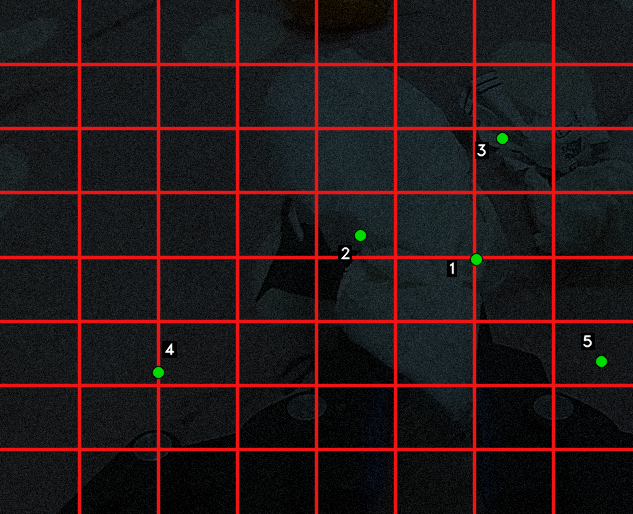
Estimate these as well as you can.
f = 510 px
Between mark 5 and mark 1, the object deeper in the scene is mark 5.
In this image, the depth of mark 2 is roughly 105 mm.
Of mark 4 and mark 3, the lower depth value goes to mark 4.
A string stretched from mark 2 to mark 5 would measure 119 mm.
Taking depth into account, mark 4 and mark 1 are 110 mm apart.
